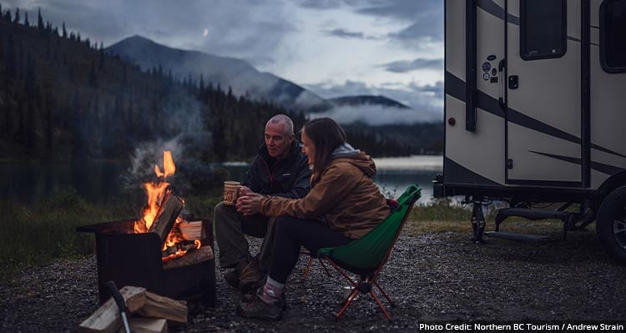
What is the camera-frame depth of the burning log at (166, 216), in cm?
400.4
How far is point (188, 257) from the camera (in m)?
4.191
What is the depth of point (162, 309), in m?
3.754
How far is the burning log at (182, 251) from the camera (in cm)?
426.6
